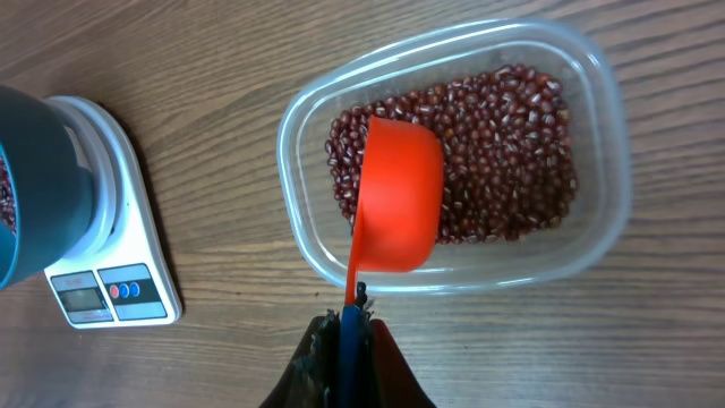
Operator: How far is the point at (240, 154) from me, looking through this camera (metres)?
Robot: Around 0.294 metres.
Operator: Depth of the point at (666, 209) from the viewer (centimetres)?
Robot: 20.2 centimetres or so.
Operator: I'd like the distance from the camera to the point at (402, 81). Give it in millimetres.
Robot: Maybe 201 millimetres.
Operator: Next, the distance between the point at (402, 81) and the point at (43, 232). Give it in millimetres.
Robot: Approximately 267 millimetres.
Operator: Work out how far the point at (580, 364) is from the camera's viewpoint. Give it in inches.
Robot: The camera is 9.1 inches from the point at (580, 364).
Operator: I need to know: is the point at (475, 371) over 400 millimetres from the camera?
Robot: No.
